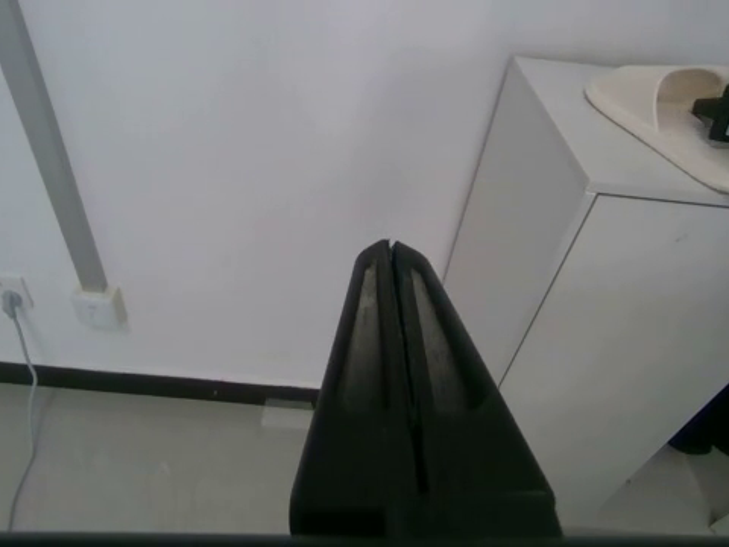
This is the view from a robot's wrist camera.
Query: Compute the depth of the point at x=190, y=421 in camera coordinates.
Result: 37 inches
Query: Compute the depth of the point at x=239, y=181 in camera coordinates.
Result: 25 inches
Query: Compute the depth of the point at x=43, y=307 in camera coordinates.
Result: 32 inches
